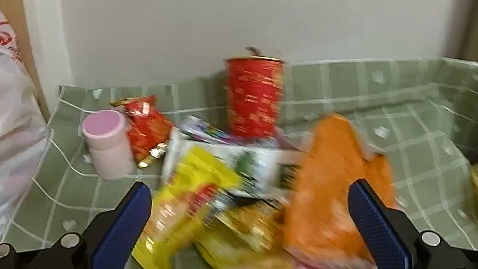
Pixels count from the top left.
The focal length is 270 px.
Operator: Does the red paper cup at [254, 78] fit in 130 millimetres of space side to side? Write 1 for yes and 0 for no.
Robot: 1
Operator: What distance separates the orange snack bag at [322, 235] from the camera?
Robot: 192 millimetres
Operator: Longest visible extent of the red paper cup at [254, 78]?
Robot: 85 millimetres
